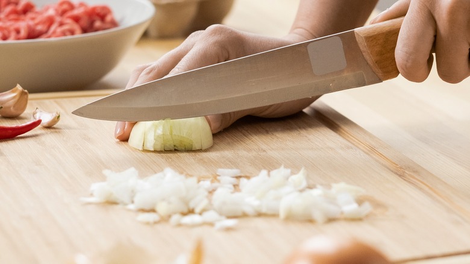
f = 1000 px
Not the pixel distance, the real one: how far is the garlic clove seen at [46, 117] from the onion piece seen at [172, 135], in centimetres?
10.1 cm
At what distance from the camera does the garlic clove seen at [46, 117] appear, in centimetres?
70.6 cm
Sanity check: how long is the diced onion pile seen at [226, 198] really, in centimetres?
16.8 cm
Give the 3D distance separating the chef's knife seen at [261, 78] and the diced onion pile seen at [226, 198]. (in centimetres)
11.0 cm
